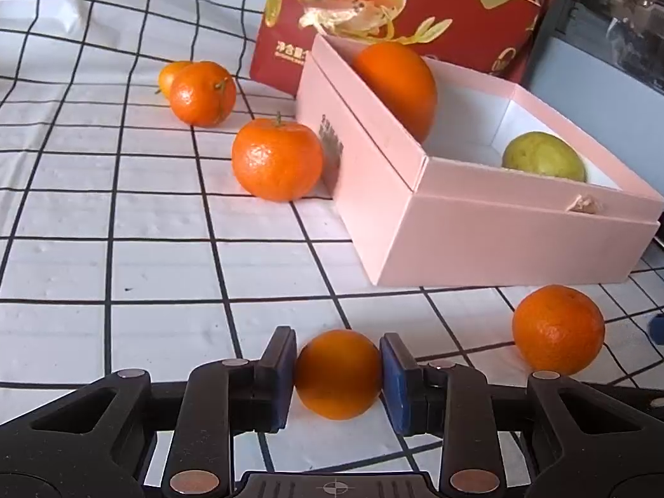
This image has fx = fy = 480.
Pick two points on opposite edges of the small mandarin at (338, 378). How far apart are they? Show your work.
Real size: about 2.8 cm
Opposite edges: (338, 329), (338, 420)
Size in pixels = 420 - 329 = 91 px
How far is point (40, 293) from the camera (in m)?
0.159
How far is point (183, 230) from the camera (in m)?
0.216
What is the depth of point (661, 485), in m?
0.051
